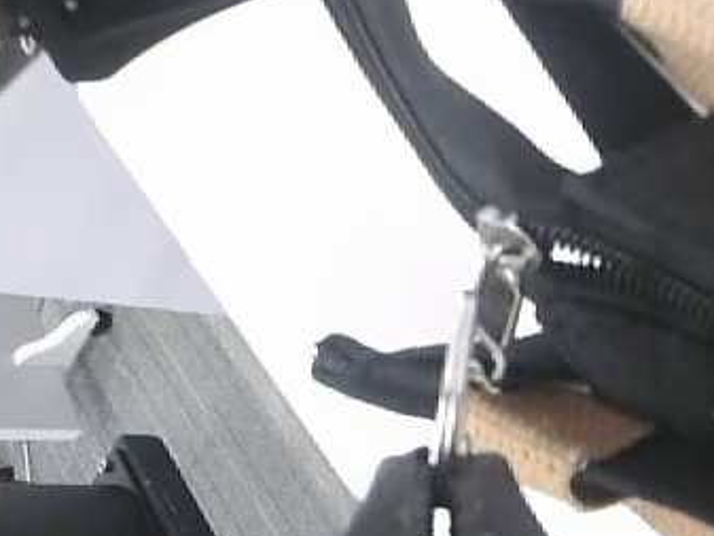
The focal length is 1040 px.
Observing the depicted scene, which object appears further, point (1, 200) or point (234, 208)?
point (1, 200)

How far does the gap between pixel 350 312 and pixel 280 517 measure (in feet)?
3.446

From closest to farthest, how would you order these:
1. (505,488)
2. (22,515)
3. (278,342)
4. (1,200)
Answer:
1. (505,488)
2. (22,515)
3. (278,342)
4. (1,200)

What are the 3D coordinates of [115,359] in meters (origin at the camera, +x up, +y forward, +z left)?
(-0.165, 1.916, 0.431)

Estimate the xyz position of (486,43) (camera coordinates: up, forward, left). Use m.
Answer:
(0.096, 0.450, -0.056)

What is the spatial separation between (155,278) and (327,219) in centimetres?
91.0

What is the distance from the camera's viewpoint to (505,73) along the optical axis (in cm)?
43.9

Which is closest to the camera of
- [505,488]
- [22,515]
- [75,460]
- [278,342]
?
[505,488]

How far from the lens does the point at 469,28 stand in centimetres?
45.9

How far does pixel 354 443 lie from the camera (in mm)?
494

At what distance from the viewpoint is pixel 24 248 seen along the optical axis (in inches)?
50.25

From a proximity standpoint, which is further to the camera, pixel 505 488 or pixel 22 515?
pixel 22 515

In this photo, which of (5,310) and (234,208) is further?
(5,310)

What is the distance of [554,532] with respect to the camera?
0.403m

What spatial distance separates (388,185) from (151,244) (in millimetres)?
903

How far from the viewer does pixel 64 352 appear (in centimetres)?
196.3

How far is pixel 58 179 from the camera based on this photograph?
1.212 meters

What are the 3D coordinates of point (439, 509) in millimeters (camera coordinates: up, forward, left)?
(-24, 104, -8)

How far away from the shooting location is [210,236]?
620mm

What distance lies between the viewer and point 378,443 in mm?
481

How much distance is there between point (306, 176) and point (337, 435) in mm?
136

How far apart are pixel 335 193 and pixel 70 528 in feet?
0.653

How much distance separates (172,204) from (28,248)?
0.675 meters
